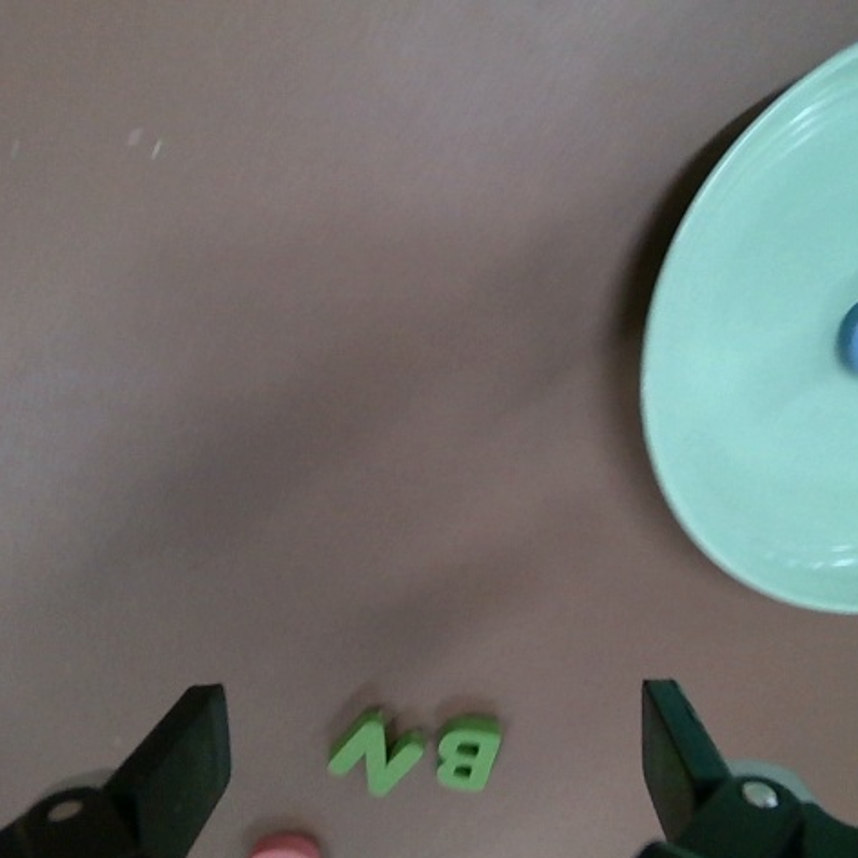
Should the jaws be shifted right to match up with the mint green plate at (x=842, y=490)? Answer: Yes.
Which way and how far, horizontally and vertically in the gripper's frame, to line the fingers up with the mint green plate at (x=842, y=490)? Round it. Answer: Right by 15cm and up by 3cm.
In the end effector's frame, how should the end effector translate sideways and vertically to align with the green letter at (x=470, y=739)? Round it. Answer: Right by 1cm and down by 8cm.
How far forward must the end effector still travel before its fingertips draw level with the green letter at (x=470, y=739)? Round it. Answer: Roughly 12cm.
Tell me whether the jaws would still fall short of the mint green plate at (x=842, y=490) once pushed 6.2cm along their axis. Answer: Yes.
